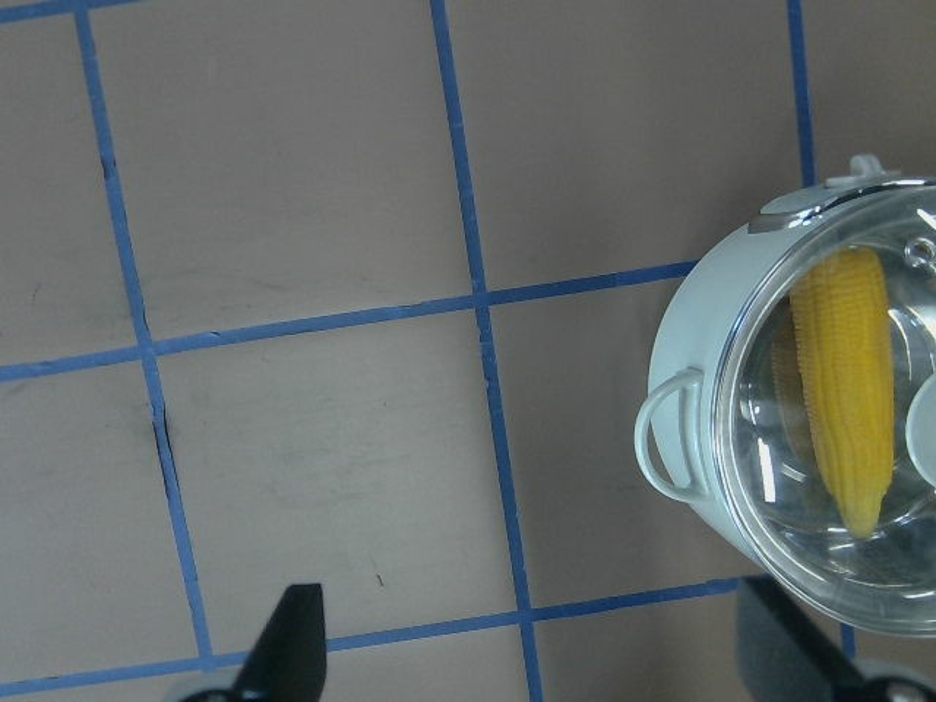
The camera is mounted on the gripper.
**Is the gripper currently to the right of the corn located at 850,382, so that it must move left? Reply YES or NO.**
NO

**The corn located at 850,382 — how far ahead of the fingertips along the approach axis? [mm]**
In the pointing direction, the distance still to close between the jaws and the corn located at 850,382 is 238 millimeters.

